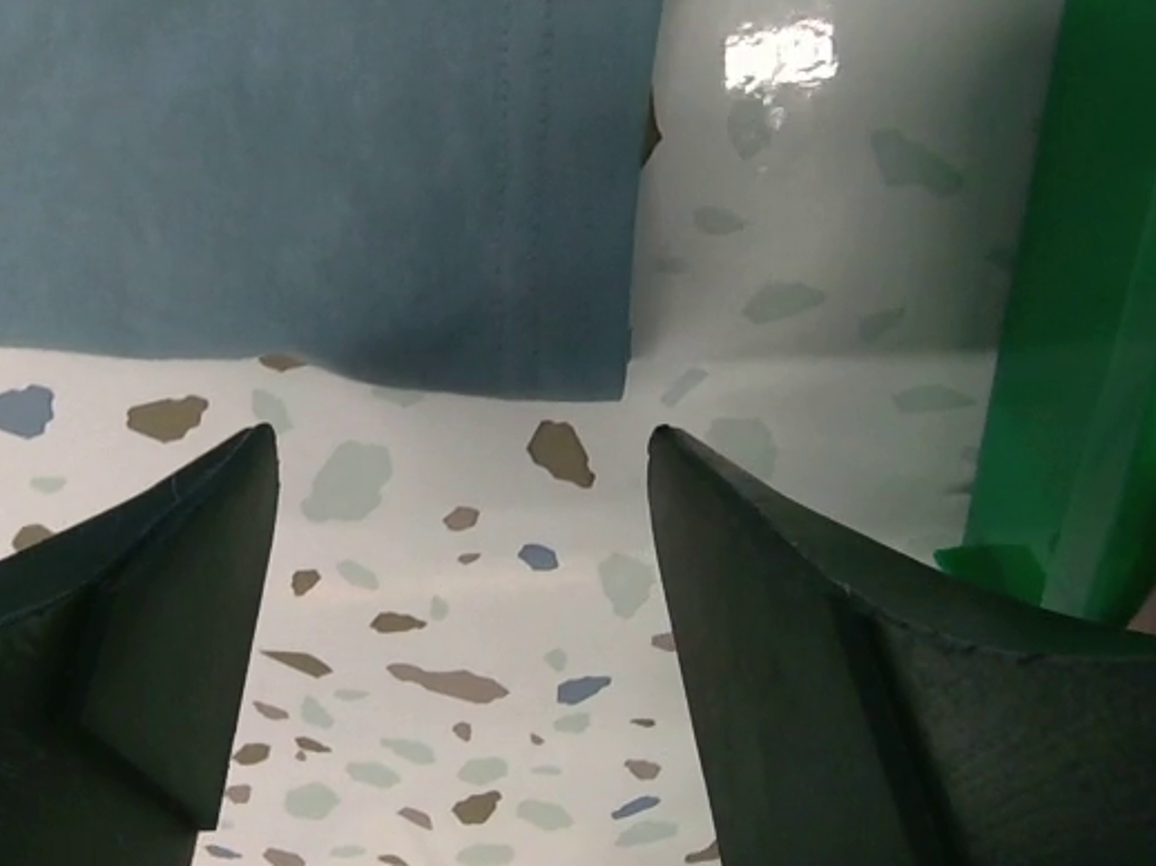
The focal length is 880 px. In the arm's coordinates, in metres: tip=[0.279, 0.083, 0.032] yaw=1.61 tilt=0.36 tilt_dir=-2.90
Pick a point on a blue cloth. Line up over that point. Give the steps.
Blue cloth: pixel (155, 74)
Spot straight below the gripper: (470, 375)
Gap right in the picture ~ -0.052 m
Gap up in the picture ~ 0.057 m
Picture right, in the arm's axes = (cos(yaw), sin(yaw)) = (cos(1.61), sin(1.61)) = (-0.039, 0.999)
Picture up, in the arm's axes = (-sin(yaw), cos(yaw)) = (-0.999, -0.039)
Move = gap right * picture right + gap up * picture up = -0.052 * (-0.039, 0.999) + 0.057 * (-0.999, -0.039) = (-0.055, -0.054) m
New position = tip + move = (0.279, 0.083) + (-0.055, -0.054) = (0.224, 0.029) m
Distance to move = sqrt((-0.055)**2 + (-0.054)**2) = 0.077 m
Lined up before the move (within 0.02 m)? 0.077 >= 0.02, so no
